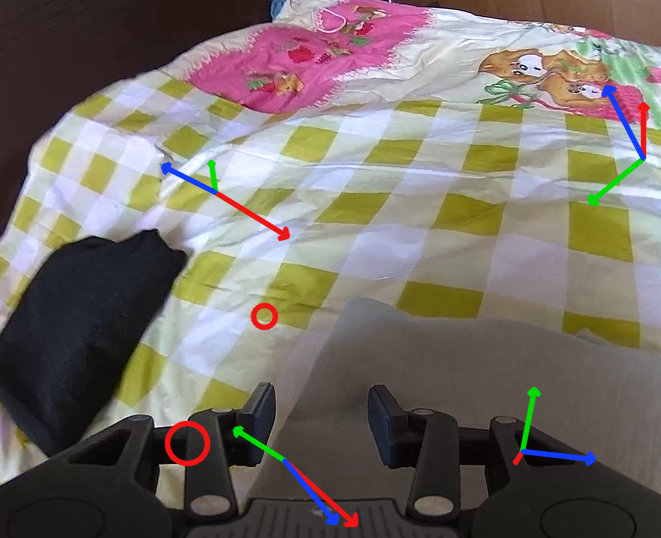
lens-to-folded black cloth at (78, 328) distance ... 0.290 meters.
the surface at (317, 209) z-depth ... 0.367 meters.
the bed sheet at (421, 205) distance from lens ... 0.326 meters.
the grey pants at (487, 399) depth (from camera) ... 0.162 meters.
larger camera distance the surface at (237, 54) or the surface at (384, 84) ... The surface at (237, 54).
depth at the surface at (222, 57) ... 0.670 meters.
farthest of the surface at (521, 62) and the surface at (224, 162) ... The surface at (521, 62).
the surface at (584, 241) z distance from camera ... 0.238 meters.
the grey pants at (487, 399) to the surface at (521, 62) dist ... 0.652 meters.
